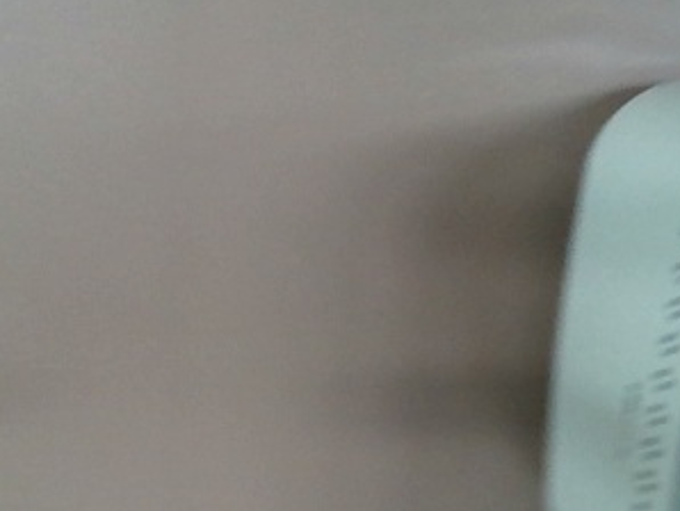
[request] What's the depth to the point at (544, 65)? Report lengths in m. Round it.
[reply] 0.44
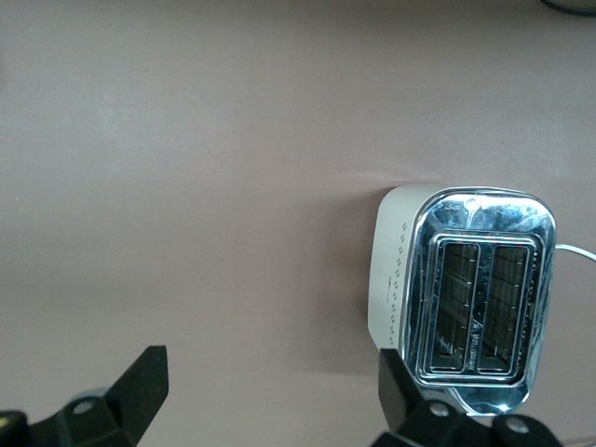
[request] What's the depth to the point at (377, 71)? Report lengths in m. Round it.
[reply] 0.51
